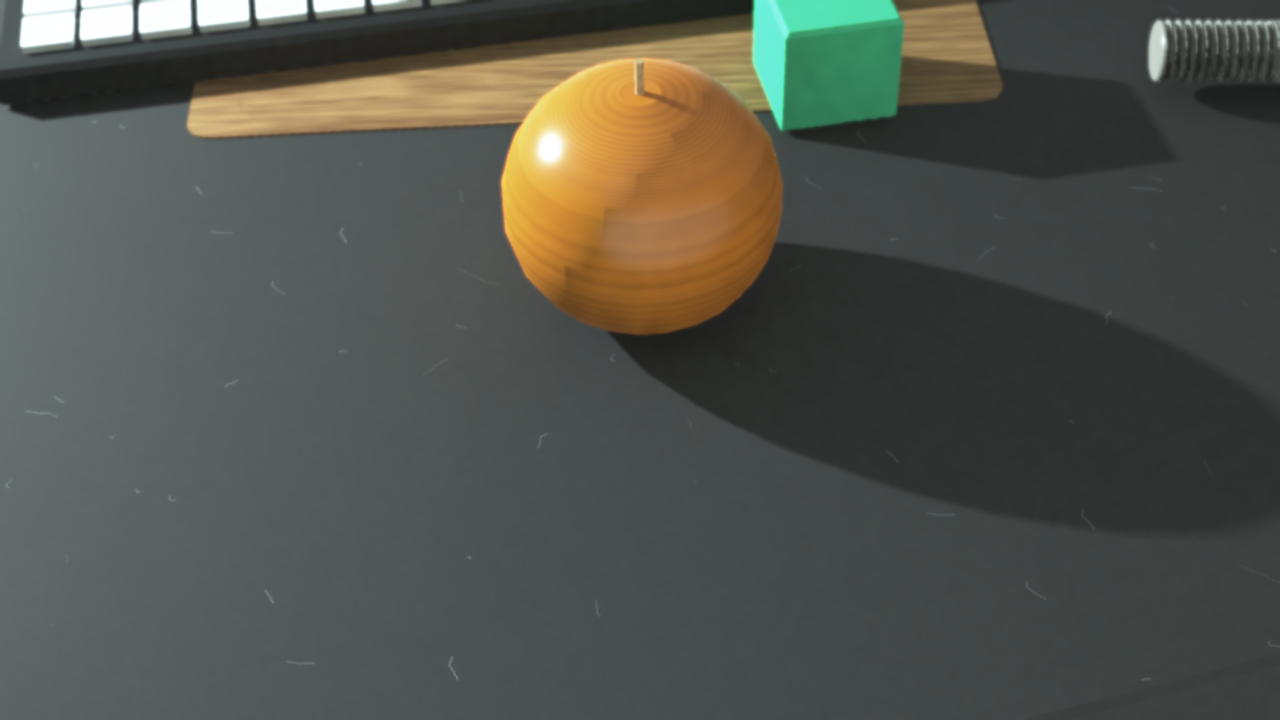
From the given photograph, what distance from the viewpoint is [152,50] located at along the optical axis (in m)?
0.609

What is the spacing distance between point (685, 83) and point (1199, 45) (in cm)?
18.8

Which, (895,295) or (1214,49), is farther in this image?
(1214,49)

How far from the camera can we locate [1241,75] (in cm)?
59.2

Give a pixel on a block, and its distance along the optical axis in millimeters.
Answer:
[828, 59], 576 millimeters

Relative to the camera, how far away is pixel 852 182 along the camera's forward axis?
57.7cm

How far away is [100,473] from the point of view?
49.7 cm

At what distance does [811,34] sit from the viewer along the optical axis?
22.39 inches

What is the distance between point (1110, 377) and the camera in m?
0.515

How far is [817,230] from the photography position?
1.841 feet

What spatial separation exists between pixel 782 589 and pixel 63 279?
0.237 meters

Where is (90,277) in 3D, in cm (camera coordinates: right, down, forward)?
(-16.2, -2.4, 55.2)

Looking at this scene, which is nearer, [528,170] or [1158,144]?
[528,170]

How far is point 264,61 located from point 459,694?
260 mm

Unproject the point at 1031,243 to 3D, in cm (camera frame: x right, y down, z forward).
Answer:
(11.6, -3.4, 55.5)

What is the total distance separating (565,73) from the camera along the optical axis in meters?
0.618

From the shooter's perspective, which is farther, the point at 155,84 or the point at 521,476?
the point at 155,84

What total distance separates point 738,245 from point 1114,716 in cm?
15.2
